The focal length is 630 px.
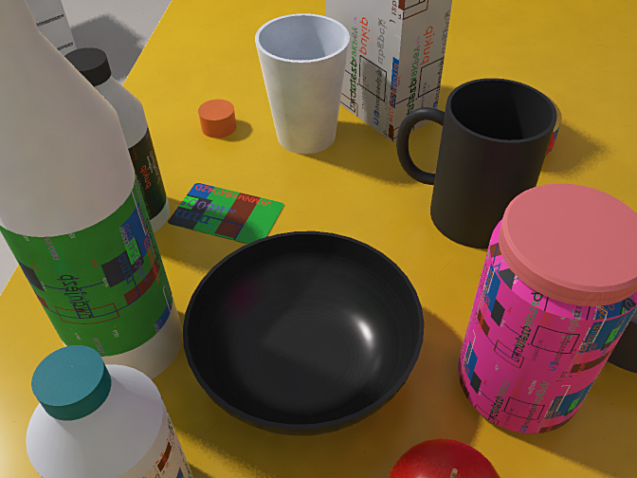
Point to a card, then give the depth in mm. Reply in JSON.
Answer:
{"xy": [227, 213], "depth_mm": 545}

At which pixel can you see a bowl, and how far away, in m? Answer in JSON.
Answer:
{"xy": [303, 332], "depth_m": 0.457}

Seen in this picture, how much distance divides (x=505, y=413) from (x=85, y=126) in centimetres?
29.0

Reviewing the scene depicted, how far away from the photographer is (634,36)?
2.422ft

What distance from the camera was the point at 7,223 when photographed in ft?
1.058

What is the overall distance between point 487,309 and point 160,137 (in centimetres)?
38.9

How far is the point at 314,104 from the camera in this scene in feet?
1.812

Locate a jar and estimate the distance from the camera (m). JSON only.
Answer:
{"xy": [552, 303], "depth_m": 0.311}

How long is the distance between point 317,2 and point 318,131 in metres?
0.302

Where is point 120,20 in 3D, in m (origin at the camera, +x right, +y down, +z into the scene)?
(-0.682, -0.755, 2.215)

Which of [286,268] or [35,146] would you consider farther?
[286,268]

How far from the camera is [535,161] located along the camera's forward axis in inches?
17.91

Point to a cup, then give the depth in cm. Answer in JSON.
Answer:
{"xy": [303, 82], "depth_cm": 53.1}

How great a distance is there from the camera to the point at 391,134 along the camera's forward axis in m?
0.603

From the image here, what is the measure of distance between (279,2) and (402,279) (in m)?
0.507

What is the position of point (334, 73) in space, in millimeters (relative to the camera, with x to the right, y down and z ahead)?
(13, -140, 537)

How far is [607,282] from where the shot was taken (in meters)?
0.299

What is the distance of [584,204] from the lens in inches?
13.19

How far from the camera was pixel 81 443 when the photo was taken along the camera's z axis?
0.929 ft

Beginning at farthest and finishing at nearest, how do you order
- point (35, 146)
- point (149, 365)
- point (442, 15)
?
1. point (442, 15)
2. point (149, 365)
3. point (35, 146)

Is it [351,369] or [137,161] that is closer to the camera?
[351,369]
